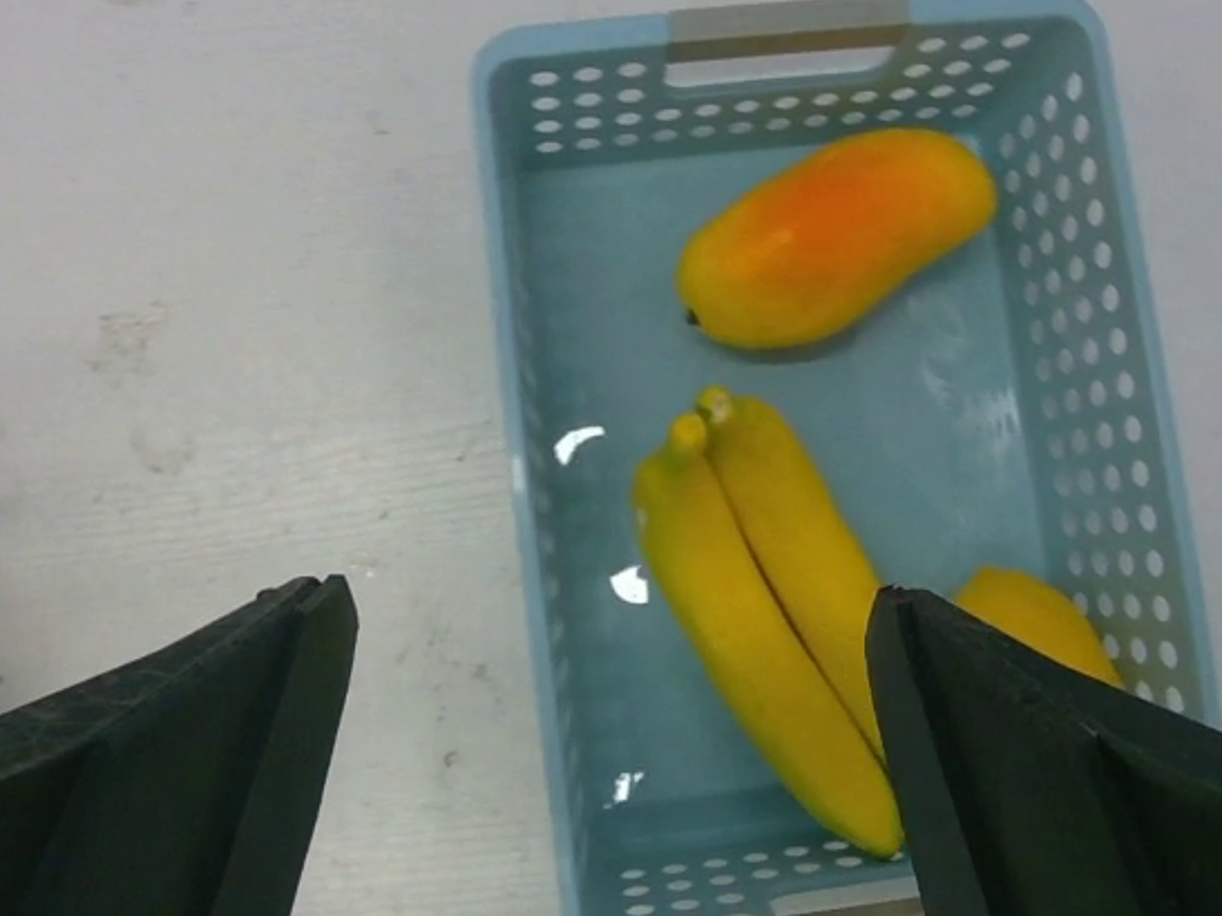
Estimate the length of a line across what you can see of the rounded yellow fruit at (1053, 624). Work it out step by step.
True span ≈ 5.1 cm
Endpoints: (972, 579), (1105, 653)
Span in the image = √((1105 - 972)² + (653 - 579)²) = 152 px
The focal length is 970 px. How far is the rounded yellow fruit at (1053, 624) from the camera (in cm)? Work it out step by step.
Depth = focal length · true span / span in the image = 970 · 5.1 / 152 = 32.5 cm
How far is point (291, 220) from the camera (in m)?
0.38
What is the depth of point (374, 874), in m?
0.36
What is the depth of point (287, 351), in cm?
37.7
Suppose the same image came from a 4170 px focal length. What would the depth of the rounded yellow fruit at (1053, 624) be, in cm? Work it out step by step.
Depth = focal length · true span / span in the image = 4170 · 5.1 / 152 = 139.9 cm
